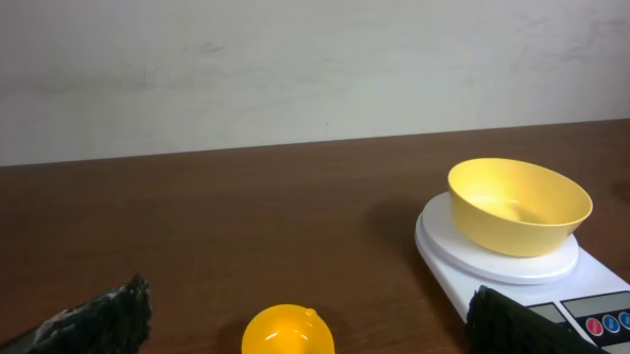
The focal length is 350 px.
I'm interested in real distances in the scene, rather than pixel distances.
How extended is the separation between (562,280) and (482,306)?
27.3 cm

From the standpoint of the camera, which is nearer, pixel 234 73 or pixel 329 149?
pixel 234 73

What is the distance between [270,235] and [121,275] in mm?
159

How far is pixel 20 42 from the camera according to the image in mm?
498

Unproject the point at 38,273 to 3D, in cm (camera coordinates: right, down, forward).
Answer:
(-28.5, 10.0, 34.9)

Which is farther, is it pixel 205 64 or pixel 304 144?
pixel 304 144

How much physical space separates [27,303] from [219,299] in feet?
0.589

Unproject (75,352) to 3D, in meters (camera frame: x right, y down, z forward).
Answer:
(-0.047, 0.034, 0.066)

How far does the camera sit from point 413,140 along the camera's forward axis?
641mm

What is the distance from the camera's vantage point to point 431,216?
365mm

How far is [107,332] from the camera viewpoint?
0.076 metres

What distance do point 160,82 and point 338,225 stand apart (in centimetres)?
37.3

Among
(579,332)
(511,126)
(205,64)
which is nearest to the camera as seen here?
(579,332)

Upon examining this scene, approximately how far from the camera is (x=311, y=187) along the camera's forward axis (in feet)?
1.631

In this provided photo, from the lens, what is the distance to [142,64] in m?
0.535

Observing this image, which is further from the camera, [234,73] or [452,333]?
[234,73]

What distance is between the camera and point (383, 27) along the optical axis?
0.567m

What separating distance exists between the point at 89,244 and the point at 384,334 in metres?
0.339

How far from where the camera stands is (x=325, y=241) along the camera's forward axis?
39.0 cm

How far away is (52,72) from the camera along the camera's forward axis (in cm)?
52.1

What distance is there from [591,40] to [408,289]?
2.082ft

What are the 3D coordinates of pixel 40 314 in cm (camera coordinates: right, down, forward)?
(-24.7, 12.4, 30.5)

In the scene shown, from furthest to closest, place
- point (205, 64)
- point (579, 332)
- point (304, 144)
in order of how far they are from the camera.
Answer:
point (304, 144), point (205, 64), point (579, 332)
